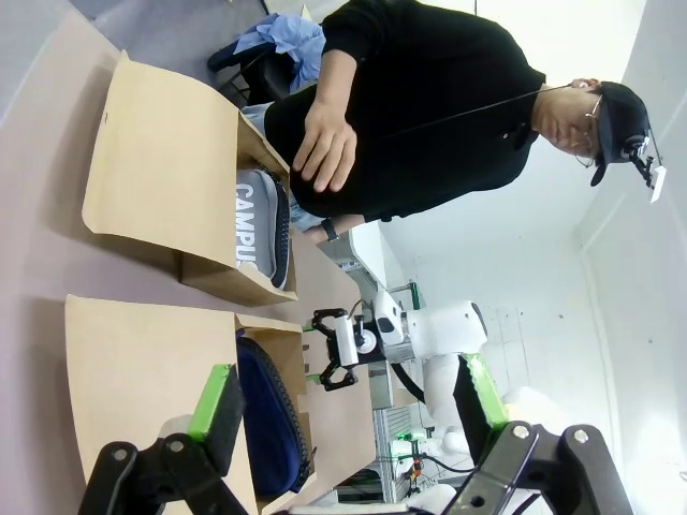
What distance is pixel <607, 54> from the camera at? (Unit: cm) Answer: 220.3 cm
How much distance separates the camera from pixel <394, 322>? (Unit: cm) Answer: 63.1 cm
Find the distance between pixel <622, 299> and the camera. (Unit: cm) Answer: 280.3 cm
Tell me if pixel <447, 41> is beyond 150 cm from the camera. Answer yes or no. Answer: No
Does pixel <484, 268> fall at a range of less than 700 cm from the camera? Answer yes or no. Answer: Yes
